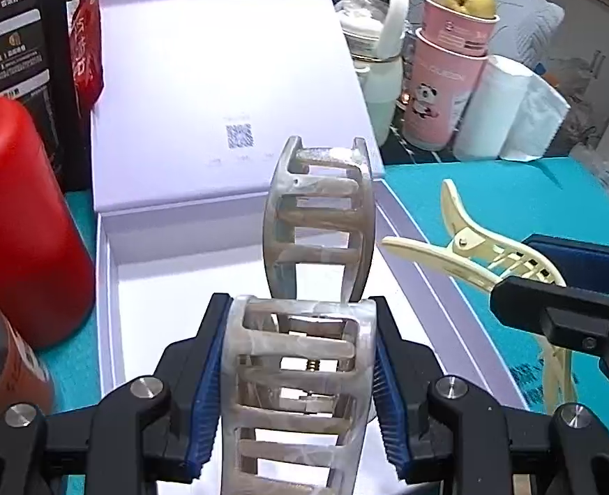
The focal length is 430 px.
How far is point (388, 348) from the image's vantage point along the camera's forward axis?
0.095 m

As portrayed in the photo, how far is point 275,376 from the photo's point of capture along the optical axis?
9.2 cm

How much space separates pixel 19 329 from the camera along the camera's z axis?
8.88 inches

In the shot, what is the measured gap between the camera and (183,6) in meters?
0.318

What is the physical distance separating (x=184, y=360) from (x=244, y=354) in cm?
1.4

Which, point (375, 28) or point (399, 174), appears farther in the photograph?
point (399, 174)

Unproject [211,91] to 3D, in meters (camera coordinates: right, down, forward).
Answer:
(-0.072, -0.119, 0.309)

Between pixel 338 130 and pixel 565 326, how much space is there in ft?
0.841

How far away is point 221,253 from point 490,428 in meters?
0.286

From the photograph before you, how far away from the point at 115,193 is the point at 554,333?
0.272m

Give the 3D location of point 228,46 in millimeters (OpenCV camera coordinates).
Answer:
(-63, -165, 321)

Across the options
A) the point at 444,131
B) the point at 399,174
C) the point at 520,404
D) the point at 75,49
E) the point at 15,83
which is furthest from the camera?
the point at 444,131

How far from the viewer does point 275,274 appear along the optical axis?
0.397 ft

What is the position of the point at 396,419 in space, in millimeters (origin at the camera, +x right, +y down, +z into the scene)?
(18, 34, 79)

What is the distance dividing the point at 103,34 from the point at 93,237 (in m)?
0.170

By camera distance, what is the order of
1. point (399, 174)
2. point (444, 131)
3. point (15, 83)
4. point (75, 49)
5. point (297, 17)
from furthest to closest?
point (444, 131) → point (399, 174) → point (297, 17) → point (75, 49) → point (15, 83)

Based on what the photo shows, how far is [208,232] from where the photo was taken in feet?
1.041

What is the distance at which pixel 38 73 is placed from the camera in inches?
9.89

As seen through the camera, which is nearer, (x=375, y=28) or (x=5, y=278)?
(x=5, y=278)

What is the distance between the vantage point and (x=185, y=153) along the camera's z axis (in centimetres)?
29.5

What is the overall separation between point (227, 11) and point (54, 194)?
0.723 ft

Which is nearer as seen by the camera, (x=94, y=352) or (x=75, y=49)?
(x=94, y=352)

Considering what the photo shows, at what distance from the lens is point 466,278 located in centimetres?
14.4
